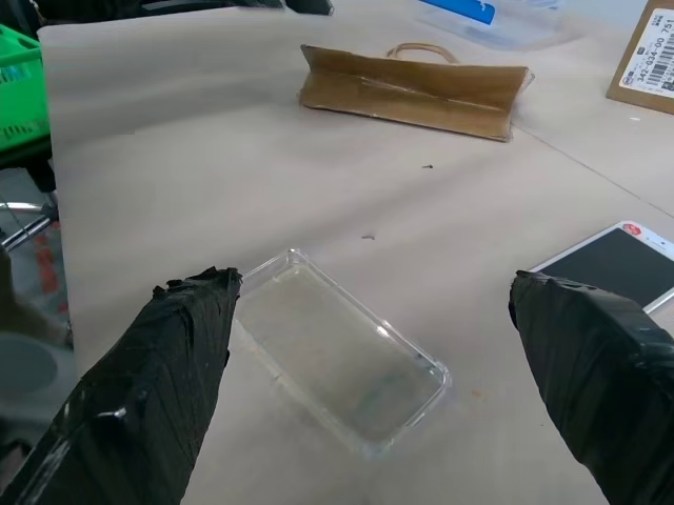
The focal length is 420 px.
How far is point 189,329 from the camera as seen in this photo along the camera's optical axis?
72mm

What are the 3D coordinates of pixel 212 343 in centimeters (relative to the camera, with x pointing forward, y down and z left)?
(8.3, 1.8, 2.4)

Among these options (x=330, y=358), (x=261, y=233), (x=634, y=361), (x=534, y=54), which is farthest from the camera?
(x=534, y=54)

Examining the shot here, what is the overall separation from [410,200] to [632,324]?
23.3cm

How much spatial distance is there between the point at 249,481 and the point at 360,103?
0.31 metres

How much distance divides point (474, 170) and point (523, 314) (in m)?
0.25

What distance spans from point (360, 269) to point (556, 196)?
0.16 meters

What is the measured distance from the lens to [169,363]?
0.210 ft

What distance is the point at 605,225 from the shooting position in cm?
27.6

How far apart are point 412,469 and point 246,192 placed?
0.670 ft

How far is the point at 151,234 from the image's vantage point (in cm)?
26.4

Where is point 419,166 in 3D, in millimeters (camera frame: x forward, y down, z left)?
(323, -66, -67)

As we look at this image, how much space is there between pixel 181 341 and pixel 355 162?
10.76 inches

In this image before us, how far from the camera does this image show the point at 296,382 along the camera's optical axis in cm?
19.4

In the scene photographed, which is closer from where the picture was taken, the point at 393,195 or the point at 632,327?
the point at 632,327

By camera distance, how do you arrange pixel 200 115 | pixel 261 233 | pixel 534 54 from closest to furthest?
pixel 261 233 < pixel 200 115 < pixel 534 54

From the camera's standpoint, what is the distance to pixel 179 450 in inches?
2.67

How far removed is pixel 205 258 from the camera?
0.813ft

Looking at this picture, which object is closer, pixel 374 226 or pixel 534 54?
pixel 374 226

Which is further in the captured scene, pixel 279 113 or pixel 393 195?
pixel 279 113

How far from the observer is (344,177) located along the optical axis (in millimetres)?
310

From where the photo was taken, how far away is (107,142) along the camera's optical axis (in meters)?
0.34

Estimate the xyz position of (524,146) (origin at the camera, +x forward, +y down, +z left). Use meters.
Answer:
(0.347, -0.088, -0.161)
